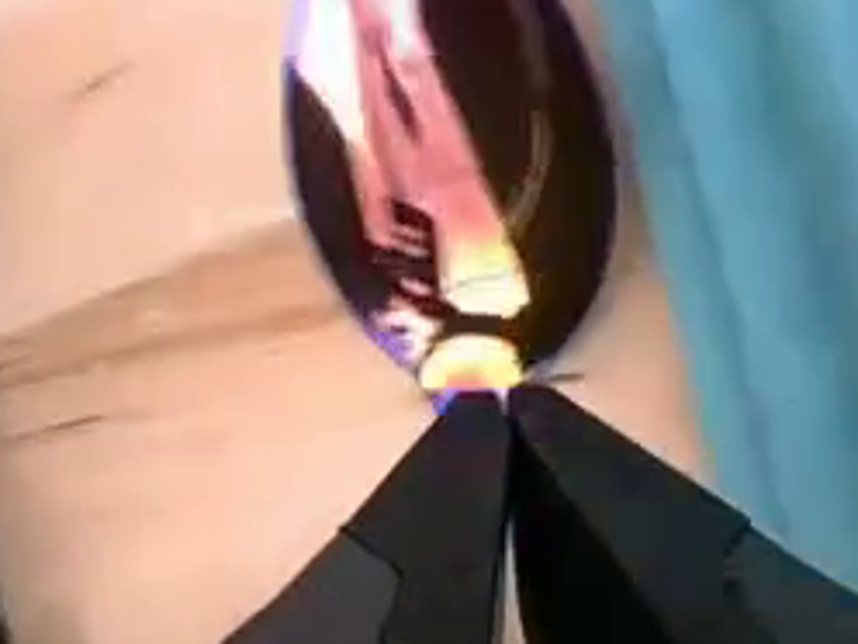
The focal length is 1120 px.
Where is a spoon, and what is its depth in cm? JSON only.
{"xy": [448, 147], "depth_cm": 13.1}
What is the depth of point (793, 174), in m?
0.124
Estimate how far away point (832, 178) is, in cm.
12.2
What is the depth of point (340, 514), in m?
0.169
